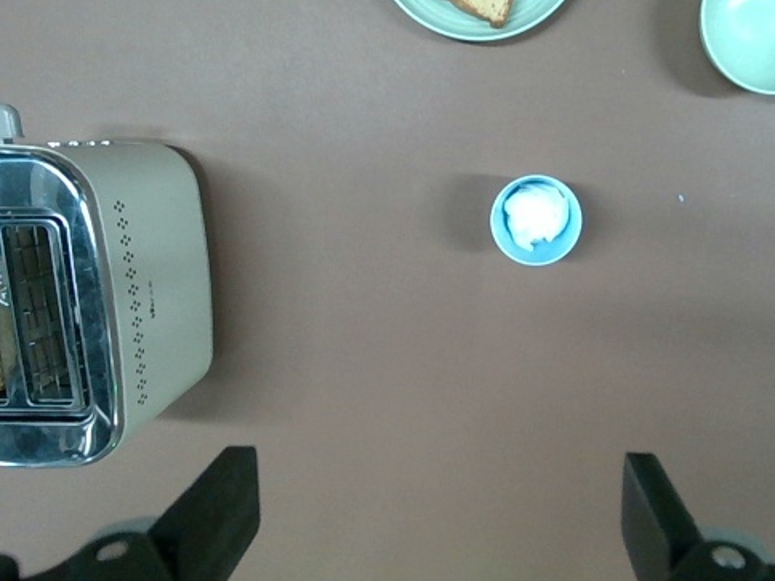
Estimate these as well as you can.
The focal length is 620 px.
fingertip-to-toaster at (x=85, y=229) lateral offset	left 27.7cm
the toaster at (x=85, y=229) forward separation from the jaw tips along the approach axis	28.9cm
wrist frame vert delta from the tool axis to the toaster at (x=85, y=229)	up 5.3cm
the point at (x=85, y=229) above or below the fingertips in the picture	above
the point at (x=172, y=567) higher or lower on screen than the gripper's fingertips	lower
